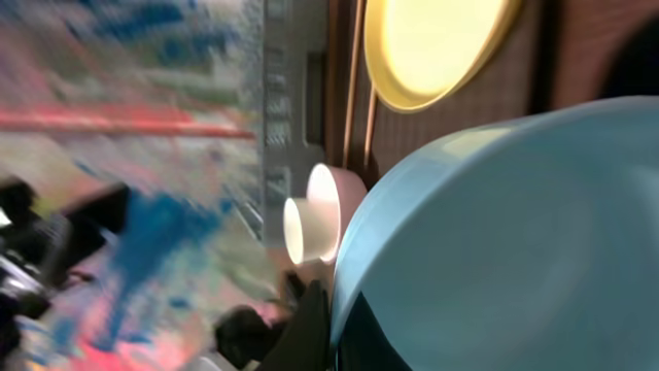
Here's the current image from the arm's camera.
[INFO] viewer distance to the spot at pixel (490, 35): 20.8 cm
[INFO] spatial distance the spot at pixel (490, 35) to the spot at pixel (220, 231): 98.2 cm
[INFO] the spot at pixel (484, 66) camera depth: 22.9 cm
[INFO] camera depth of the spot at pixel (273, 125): 51.0 cm
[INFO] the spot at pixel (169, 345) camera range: 105.3 cm
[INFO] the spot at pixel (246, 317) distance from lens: 53.5 cm
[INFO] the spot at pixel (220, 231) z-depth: 105.4 cm
